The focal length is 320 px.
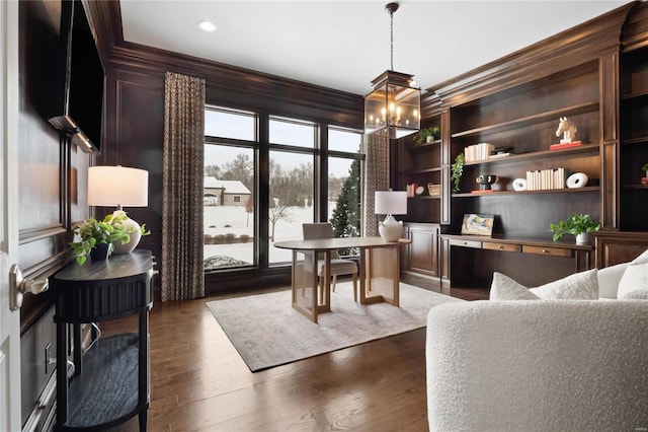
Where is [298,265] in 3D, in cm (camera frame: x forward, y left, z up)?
(355, 29, -55)

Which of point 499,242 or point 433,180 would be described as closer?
point 499,242

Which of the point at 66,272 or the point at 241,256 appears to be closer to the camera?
the point at 66,272

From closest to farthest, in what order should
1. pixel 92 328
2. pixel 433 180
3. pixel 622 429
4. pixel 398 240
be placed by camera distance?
pixel 622 429 < pixel 92 328 < pixel 398 240 < pixel 433 180

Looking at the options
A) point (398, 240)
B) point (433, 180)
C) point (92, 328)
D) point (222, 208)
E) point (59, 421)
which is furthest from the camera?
point (433, 180)

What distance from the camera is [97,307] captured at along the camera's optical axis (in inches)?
56.2

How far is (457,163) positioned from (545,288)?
3.75 metres

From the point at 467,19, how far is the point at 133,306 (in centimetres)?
371

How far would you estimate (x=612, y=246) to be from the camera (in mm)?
3000

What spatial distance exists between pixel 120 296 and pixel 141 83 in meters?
3.31

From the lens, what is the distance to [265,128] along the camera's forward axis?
4586 mm

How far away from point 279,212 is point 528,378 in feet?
13.6

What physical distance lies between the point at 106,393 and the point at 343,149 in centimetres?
453

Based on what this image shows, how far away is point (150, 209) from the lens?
387cm

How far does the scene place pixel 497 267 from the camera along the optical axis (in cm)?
456

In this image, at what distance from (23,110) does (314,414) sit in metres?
1.97

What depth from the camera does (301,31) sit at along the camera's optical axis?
133 inches

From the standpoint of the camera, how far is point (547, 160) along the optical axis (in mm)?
4047

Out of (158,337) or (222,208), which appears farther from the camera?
(222,208)

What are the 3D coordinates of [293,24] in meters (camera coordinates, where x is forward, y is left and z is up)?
(3.25, 0.32, 1.95)

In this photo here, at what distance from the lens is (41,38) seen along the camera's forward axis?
4.83 ft

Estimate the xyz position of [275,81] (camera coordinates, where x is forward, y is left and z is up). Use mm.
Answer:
(4559, 689, 1922)

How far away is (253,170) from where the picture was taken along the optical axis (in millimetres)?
4598
